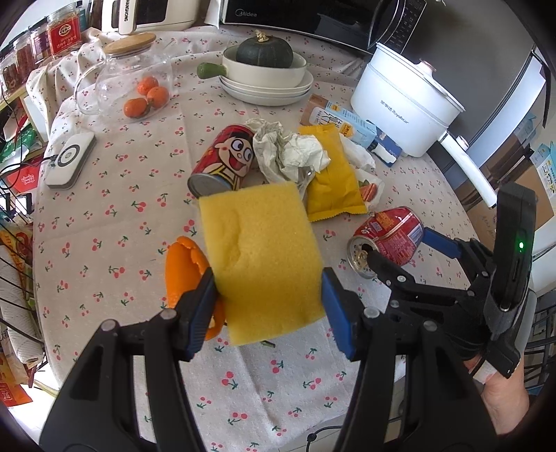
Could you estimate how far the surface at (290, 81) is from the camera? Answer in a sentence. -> Along the camera's viewing axis, the surface at (290, 81) is 29.0 cm out.
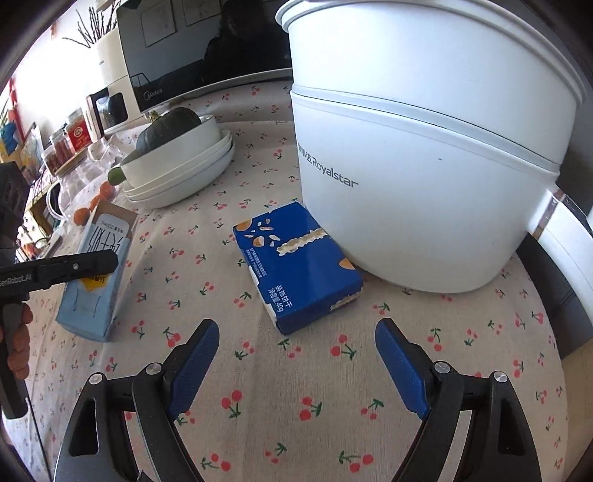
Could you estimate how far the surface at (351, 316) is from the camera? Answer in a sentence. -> Along the camera's viewing axis, the surface at (351, 316) is 14.1 cm out.
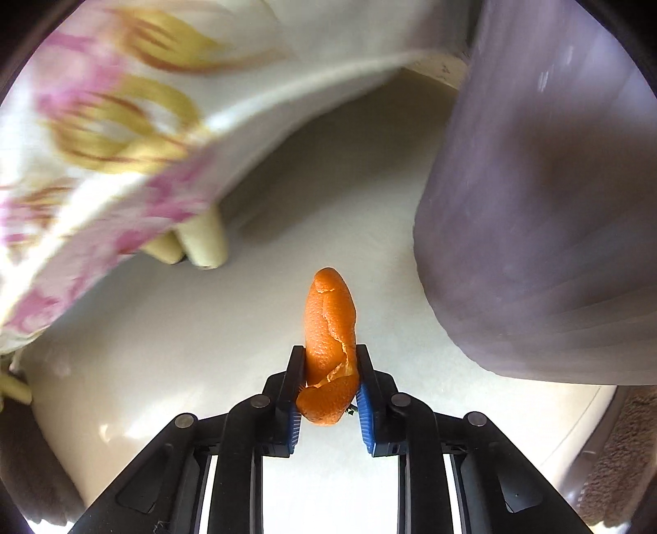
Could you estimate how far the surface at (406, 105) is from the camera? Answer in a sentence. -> Along the camera's viewing axis, the surface at (406, 105) is 24.8 cm out.
